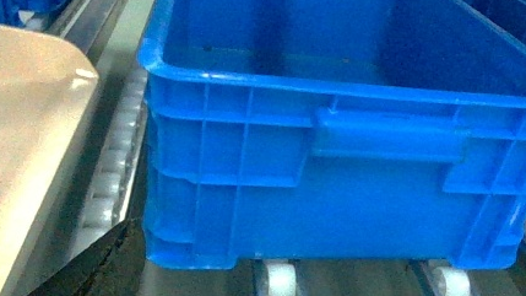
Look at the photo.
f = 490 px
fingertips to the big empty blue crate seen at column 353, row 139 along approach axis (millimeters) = 190
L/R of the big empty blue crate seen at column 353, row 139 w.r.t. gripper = right
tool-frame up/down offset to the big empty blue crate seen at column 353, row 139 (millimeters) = 104 down
